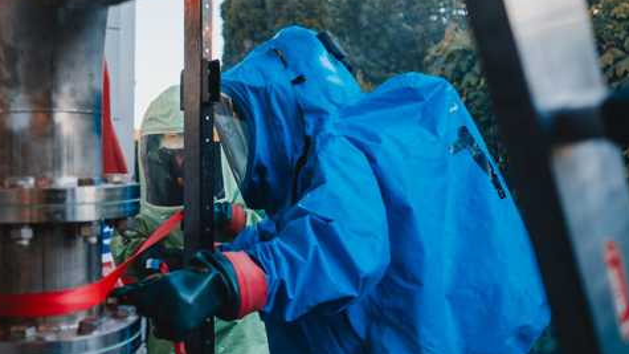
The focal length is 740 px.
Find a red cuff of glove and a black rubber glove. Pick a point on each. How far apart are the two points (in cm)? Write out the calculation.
Red cuff of glove: at (248, 283), depth ≈ 138.8 cm
Black rubber glove: at (186, 296), depth ≈ 130.7 cm
Difference across the image ≈ 11.5 cm
Depth difference = 138.8 − 130.7 = 8.1 cm
Straight-line distance = √(difference across the image² + depth difference²) = √(11.5² + 8.1²) = 14.1 cm
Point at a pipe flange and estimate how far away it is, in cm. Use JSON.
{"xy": [45, 204], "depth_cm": 104.5}
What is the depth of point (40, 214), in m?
1.046
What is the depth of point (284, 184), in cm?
199.7
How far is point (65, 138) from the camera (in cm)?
110.6
